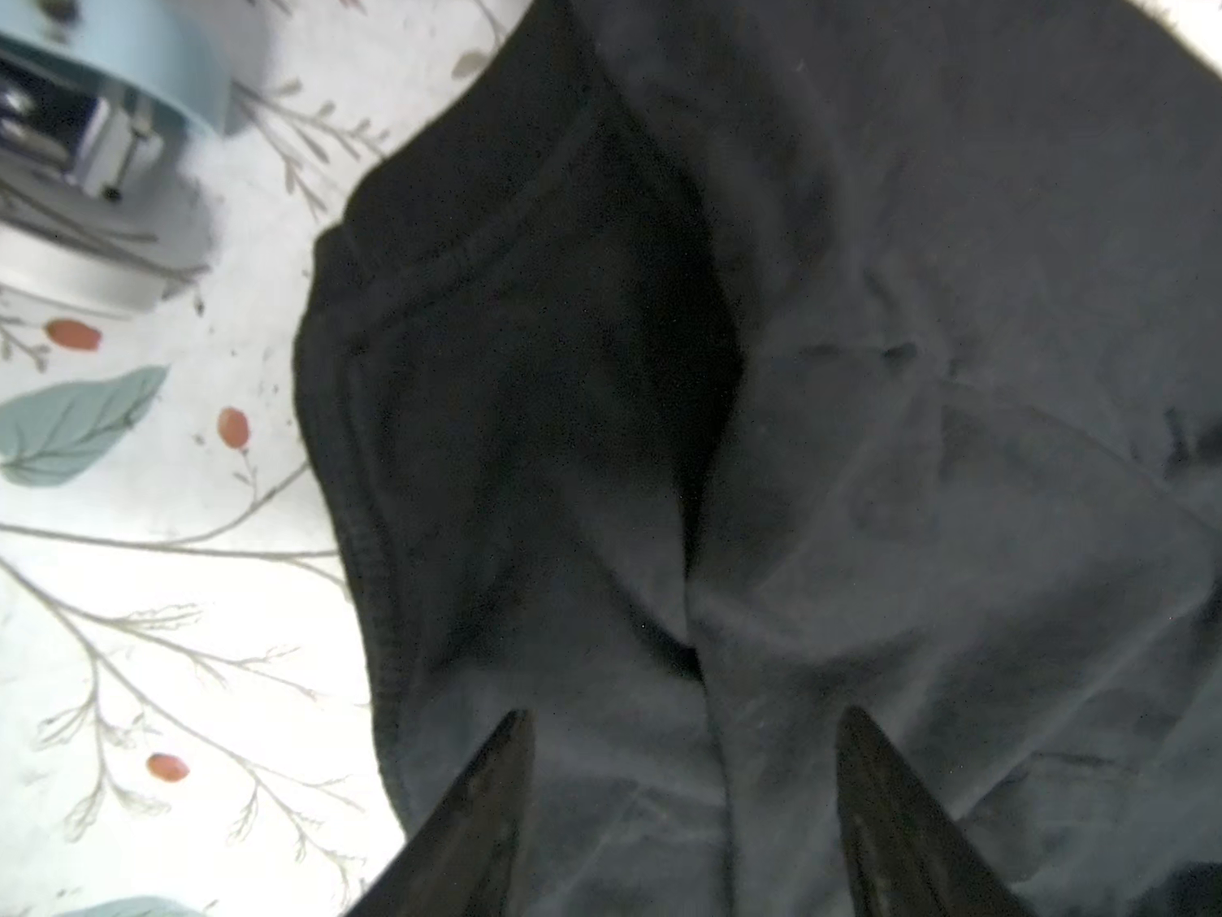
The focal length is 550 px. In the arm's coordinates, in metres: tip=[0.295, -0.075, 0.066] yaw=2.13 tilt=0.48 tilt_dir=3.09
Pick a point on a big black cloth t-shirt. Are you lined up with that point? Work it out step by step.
Big black cloth t-shirt: pixel (917, 223)
Spot straight below the gripper: (626, 635)
Offset right in the picture ≈ 0.065 m
Offset up in the picture ≈ 0.093 m
Picture right, in the arm's axes = (cos(yaw), sin(yaw)) = (cos(2.13), sin(2.13)) = (-0.531, 0.848)
Picture up, in the arm's axes = (-sin(yaw), cos(yaw)) = (-0.848, -0.531)
Move = offset right × picture right + offset up × picture up = 0.065 × (-0.531, 0.848) + 0.093 × (-0.848, -0.531) = (-0.113, 0.006) m
Target = tip + move = (0.295, -0.075) + (-0.113, 0.006) = (0.182, -0.069) m
Distance to move = √((-0.113)² + 0.006²) = 0.113 m
Lined up (within 0.02 m)? 0.113 ≥ 0.02, so no
